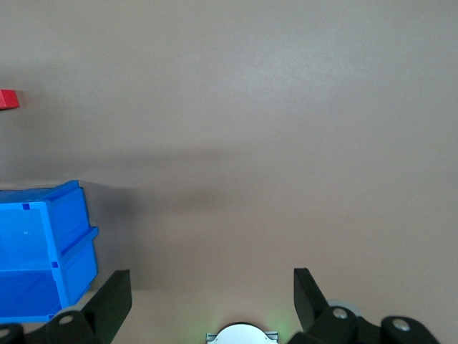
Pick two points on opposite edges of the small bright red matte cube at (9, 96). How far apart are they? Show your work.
Actual size ≈ 3.9 cm
Edge pixels: (9, 89), (9, 108)
Apparent size = 108 − 89 = 19 px
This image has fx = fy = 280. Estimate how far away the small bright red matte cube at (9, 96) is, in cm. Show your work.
Distance = focal length × actual size ÷ apparent size = 280 × 3.9 ÷ 19 = 57.5 cm
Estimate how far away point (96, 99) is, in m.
0.582
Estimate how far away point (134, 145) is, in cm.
60.2
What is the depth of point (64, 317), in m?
0.103
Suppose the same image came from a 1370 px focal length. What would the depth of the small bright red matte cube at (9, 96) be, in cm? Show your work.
Distance = focal length × actual size ÷ apparent size = 1370 × 3.9 ÷ 19 = 281.2 cm
